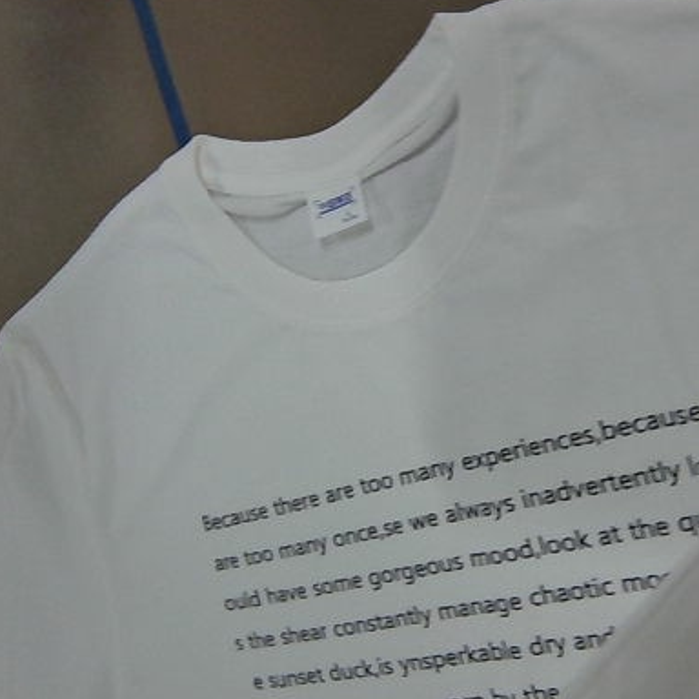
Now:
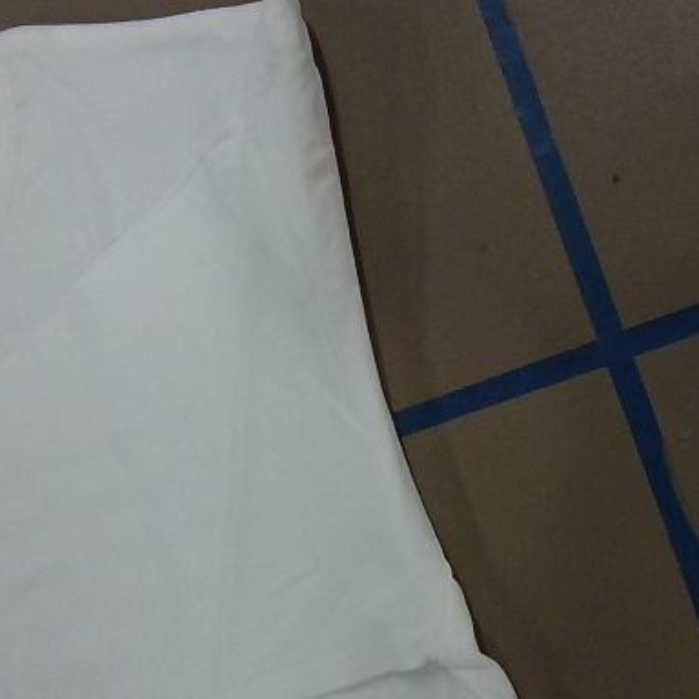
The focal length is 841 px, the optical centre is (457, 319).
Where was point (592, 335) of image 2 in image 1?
out of view
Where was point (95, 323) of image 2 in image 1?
[613, 307]
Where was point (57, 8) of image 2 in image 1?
out of view
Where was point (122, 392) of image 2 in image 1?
[646, 379]
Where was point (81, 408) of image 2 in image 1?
[594, 392]
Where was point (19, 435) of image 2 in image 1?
[518, 414]
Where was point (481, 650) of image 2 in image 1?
out of view
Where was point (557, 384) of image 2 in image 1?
out of view
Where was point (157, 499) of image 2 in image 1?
[685, 487]
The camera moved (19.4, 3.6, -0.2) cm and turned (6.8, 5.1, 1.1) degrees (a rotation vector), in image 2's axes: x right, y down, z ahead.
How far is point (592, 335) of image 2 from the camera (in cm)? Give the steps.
Match in image 1: out of view, so can't triangulate
Depth: about 30.6 cm
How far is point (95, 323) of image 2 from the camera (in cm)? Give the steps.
Match in image 1: (613, 307)
Lens distortion: small
With the camera's turn undone = (613, 307) rotated by (-6.8, -5.1, -1.1) degrees = (538, 404)
Shift in x = 538 - 95 = 443 px
Pixels from centre = 538 - 457 = 81 px
Depth = (focal length * move right - pixels from centre * move ahead) / shift = (841 * 19.4 - 81 * (-0.2)) / 443 = (16315.4 - (-16.2)) / 443 = 16331.6 / 443 = 36.9 cm
